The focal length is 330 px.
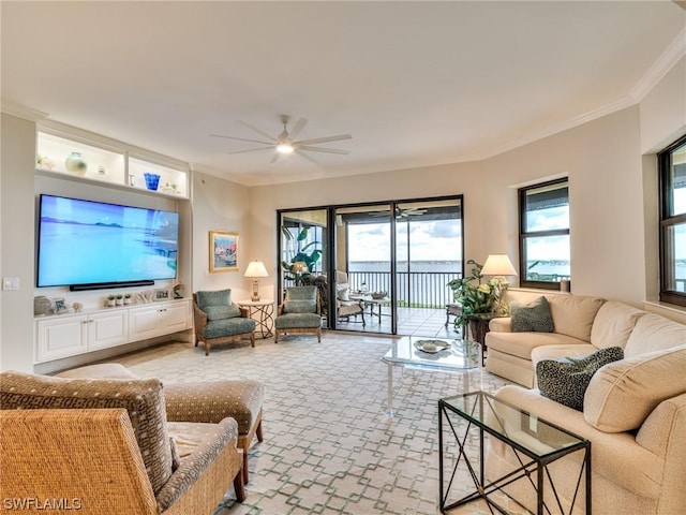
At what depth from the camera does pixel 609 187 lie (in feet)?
11.4

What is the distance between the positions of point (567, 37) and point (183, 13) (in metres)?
2.57

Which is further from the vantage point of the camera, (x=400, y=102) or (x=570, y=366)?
(x=400, y=102)

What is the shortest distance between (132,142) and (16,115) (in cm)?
116

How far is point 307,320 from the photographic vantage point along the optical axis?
17.3 ft

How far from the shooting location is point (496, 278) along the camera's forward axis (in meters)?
4.61

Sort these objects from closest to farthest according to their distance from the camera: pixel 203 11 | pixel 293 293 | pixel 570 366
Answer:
pixel 570 366 → pixel 203 11 → pixel 293 293

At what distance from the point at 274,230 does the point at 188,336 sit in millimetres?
2368

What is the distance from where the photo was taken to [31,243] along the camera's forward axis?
342 cm

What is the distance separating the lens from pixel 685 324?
97.5 inches

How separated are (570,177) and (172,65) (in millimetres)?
4197

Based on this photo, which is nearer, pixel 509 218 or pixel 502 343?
pixel 502 343

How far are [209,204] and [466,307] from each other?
434 cm

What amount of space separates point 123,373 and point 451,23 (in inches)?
131

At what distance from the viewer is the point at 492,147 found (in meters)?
4.66

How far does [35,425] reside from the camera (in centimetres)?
95

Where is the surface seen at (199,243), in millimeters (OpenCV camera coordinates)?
(-2299, -232, 5359)

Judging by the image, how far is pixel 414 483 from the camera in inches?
76.1

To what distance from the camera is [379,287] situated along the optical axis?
743 centimetres

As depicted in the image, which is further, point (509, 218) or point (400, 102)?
point (509, 218)

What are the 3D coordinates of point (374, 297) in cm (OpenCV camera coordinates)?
(61, 77, 643)

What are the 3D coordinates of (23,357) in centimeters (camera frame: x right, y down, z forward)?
(-318, 100, 331)

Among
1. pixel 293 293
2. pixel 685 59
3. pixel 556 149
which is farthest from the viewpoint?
pixel 293 293
